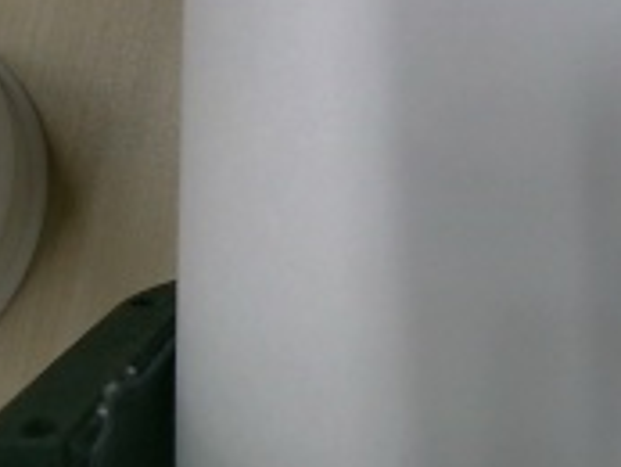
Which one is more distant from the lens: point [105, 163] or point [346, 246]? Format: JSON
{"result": "point [105, 163]"}
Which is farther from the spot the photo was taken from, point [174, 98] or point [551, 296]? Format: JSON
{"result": "point [174, 98]"}
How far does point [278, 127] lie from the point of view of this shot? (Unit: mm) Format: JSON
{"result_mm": 59}
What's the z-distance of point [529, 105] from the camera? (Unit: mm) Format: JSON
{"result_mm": 51}
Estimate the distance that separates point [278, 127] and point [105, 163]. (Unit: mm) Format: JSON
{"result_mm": 129}
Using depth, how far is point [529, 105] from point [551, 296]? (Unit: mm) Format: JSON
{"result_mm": 13}
